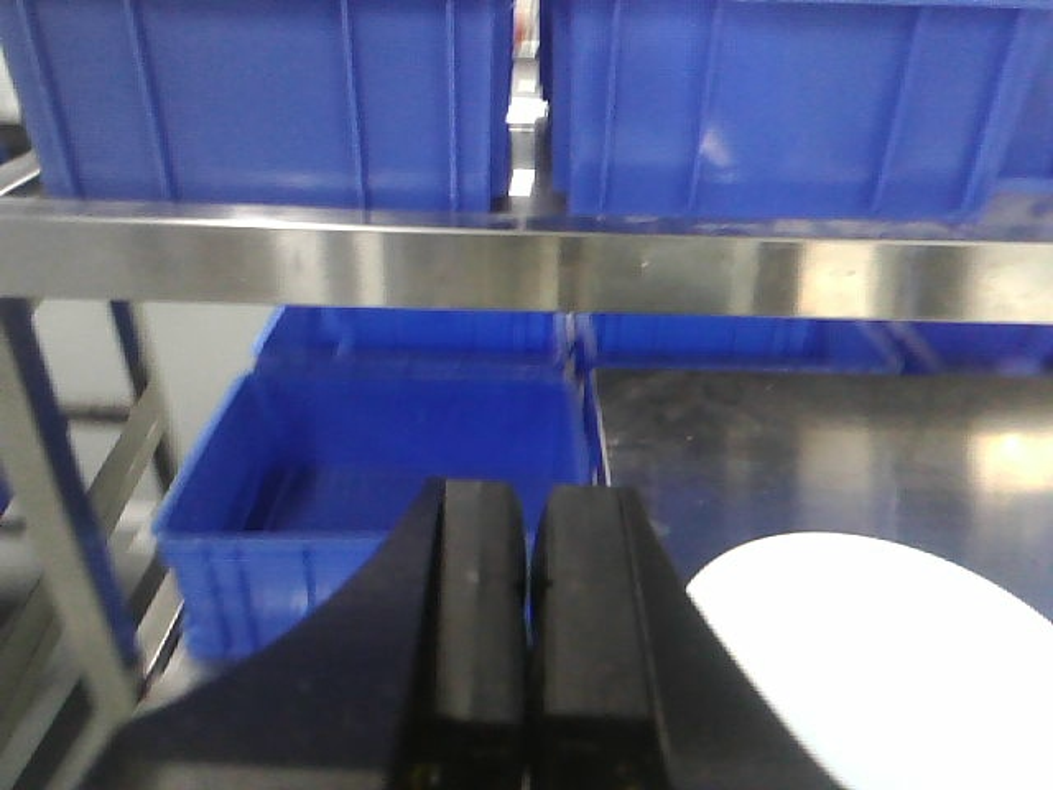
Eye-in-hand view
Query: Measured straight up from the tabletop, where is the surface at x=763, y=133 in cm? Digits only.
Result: 15.0
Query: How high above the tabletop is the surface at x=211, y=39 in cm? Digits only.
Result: 20.8
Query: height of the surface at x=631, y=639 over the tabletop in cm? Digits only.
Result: 22.4
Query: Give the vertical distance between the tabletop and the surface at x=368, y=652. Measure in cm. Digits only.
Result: 22.9
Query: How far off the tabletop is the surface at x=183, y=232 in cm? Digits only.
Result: 9.9
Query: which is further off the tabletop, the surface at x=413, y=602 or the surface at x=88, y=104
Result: surface at x=413, y=602
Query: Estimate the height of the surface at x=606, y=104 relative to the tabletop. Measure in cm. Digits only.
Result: 16.8
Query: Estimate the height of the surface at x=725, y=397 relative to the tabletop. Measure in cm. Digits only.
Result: 0.0
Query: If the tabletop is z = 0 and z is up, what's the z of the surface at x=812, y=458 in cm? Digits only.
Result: 0.0
